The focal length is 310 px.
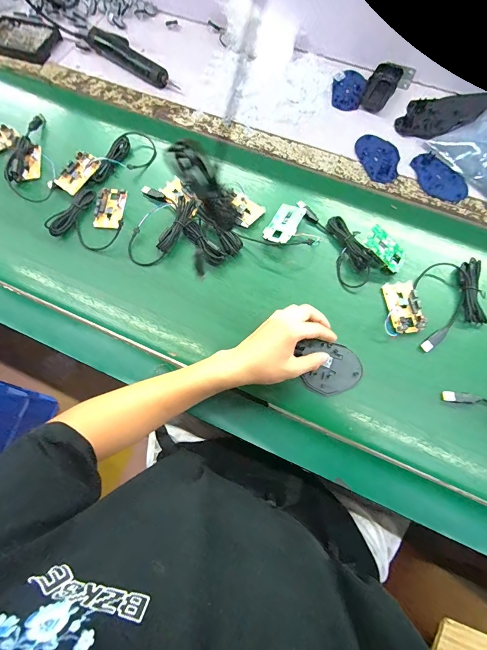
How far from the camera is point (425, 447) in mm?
414

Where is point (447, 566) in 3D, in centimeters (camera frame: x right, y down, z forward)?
(39.9, 47.1, 60.9)

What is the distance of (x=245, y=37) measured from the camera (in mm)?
663

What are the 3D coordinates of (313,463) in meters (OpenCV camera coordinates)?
(0.092, 0.182, 0.410)

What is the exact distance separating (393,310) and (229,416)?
11.31 inches

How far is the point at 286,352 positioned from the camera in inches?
15.08

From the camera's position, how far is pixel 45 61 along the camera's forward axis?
682 millimetres

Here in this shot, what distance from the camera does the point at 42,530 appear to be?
26.3cm

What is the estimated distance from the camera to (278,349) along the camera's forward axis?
38.0 cm

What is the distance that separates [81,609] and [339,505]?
415mm

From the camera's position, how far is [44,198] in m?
0.551

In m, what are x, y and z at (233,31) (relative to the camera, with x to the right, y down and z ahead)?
(-0.021, -0.625, 0.666)

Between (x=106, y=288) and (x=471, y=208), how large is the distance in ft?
2.064

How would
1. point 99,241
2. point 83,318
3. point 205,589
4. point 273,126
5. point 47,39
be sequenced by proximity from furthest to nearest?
point 47,39 > point 273,126 > point 99,241 > point 83,318 > point 205,589

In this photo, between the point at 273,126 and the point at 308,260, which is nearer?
the point at 308,260

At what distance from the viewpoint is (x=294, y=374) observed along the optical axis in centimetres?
39.5

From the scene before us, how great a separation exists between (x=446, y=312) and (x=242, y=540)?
41.7 centimetres

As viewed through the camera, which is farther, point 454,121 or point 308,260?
point 454,121

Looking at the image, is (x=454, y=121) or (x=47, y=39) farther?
(x=47, y=39)

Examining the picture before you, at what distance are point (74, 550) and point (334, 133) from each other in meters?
0.719

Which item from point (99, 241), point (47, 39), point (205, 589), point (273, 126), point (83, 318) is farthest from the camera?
point (47, 39)

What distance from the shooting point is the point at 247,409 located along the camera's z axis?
43.2cm

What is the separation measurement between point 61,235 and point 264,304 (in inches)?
14.45
